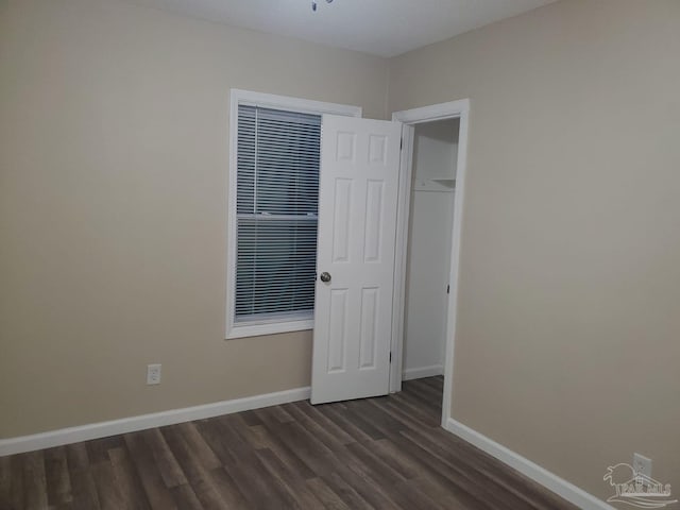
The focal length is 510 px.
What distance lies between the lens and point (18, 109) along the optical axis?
2.72 metres

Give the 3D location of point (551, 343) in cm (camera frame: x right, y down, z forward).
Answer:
(114, 48, 272)

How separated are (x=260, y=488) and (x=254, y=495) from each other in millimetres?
70

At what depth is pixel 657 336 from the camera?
225 centimetres

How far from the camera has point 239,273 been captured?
11.7 feet

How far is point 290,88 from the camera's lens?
3.54 m

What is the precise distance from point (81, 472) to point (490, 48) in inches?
132

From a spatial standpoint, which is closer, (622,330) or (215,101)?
(622,330)

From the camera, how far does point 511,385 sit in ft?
9.73

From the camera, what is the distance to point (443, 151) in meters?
4.32

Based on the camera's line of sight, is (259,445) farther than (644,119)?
Yes

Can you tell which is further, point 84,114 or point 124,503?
point 84,114

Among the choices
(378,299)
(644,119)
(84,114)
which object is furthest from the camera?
(378,299)

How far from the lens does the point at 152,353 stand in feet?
10.6

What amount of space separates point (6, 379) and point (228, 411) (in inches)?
53.1

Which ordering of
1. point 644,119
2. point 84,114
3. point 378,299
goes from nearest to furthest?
1. point 644,119
2. point 84,114
3. point 378,299

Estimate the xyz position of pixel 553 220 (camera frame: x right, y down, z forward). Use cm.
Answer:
(114, -19, 271)

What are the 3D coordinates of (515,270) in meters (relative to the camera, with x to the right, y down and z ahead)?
(1.02, 0.09, 2.93)

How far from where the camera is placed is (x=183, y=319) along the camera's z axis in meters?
3.32

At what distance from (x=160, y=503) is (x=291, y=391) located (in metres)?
1.41

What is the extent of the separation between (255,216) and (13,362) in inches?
66.2

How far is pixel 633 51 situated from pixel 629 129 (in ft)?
1.15

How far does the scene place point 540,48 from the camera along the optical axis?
9.04 feet
